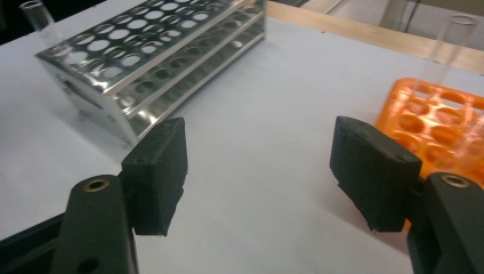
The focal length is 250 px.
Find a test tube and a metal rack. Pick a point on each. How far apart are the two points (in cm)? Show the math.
Test tube: at (38, 14), depth ≈ 20.3 cm
Metal rack: at (130, 67), depth ≈ 20.4 cm
Gap in the image plane ≈ 8.7 cm
Depth gap = 20.4 - 20.3 = 0.1 cm
Straight-line distance = sqrt(gap in the image plane^2 + depth gap^2) = sqrt(8.7^2 + 0.1^2) = 8.7 cm
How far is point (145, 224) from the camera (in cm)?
7.4
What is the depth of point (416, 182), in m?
0.072
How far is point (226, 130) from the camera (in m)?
0.254
